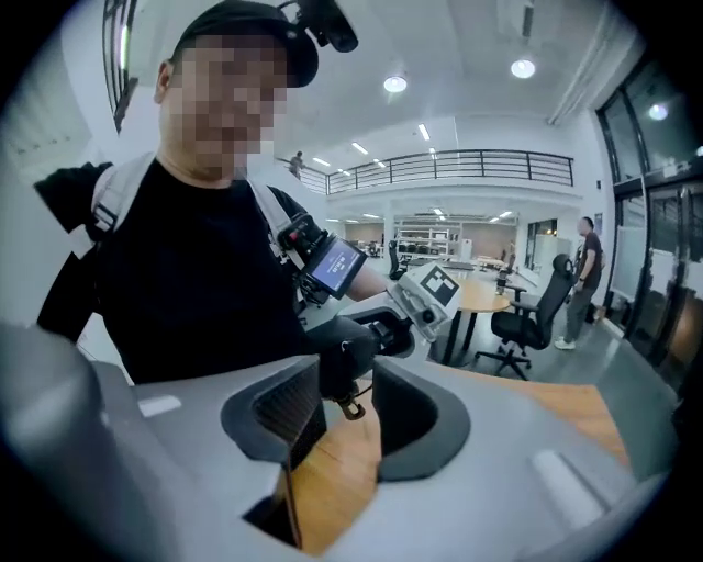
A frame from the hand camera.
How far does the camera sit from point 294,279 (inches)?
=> Somewhere near 12.1 in.
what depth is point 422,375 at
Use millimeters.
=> I'd say 72 mm.
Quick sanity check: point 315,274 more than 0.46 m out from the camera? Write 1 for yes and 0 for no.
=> 0
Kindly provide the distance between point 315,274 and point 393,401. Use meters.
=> It's about 0.253 m.
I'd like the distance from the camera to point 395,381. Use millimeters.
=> I'd say 74 mm.
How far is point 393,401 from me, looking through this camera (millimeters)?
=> Roughly 75 mm from the viewpoint.
